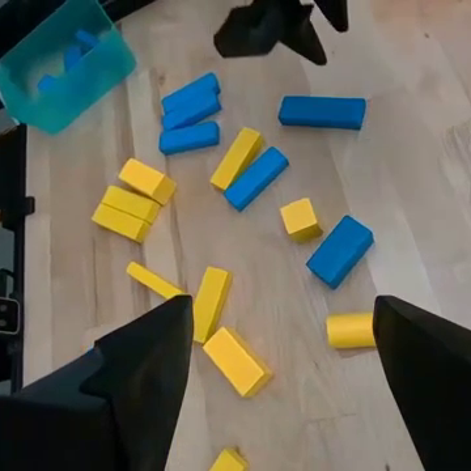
Q1. quick one: does the short yellow block at (144,178) move right or left to get to the blue block at (347,242)?
a. left
b. right
A1. b

Q2. Quick check: is the blue block at (347,242) less than 6 cm wide?
a. Yes
b. No
A2. a

